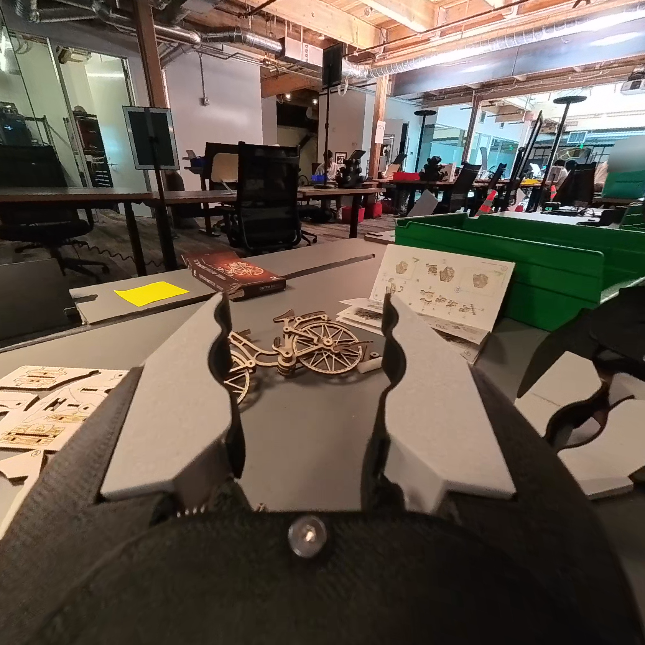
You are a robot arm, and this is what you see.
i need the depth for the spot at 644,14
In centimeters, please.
386.4 cm
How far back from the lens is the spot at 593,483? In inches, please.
6.0 in
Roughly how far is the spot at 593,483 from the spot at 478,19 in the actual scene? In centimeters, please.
728.9 cm
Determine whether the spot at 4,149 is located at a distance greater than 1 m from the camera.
yep
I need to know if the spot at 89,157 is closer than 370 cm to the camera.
nope
